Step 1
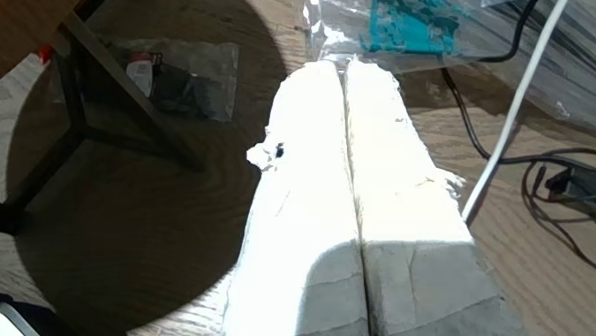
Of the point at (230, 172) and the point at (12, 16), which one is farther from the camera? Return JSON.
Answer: {"estimate": "point at (230, 172)"}
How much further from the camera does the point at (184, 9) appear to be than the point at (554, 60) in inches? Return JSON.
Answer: {"estimate_in": 6.9}
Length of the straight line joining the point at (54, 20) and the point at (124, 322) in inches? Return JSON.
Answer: {"estimate_in": 18.6}
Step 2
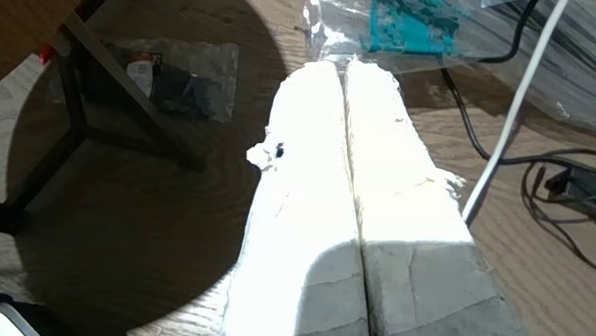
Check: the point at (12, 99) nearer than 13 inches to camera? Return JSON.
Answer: {"estimate": false}
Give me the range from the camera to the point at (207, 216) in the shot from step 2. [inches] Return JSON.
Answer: {"estimate_in": 26.3}
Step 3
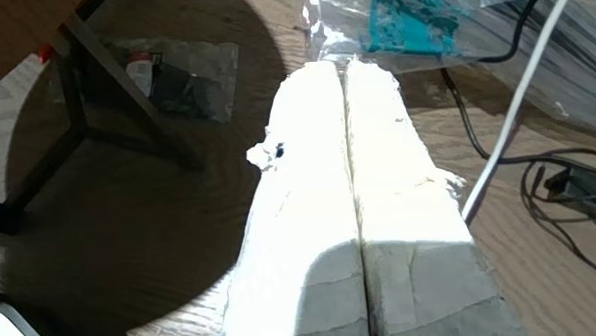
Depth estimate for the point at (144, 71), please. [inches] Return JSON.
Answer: {"estimate_in": 27.6}
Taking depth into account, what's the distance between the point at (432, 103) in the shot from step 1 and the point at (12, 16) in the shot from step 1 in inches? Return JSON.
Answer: {"estimate_in": 21.1}
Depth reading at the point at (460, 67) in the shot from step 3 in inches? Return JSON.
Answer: {"estimate_in": 27.5}
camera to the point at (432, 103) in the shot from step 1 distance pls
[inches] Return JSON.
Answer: {"estimate_in": 27.0}
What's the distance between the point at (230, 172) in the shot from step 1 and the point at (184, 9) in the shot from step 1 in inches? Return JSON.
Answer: {"estimate_in": 9.3}
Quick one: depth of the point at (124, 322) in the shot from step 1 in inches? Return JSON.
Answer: {"estimate_in": 25.5}
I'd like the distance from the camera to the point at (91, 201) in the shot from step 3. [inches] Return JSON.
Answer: {"estimate_in": 26.5}
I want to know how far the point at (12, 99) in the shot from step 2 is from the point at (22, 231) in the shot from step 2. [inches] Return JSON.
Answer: {"estimate_in": 6.7}
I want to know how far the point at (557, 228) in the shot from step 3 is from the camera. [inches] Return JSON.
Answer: {"estimate_in": 25.9}
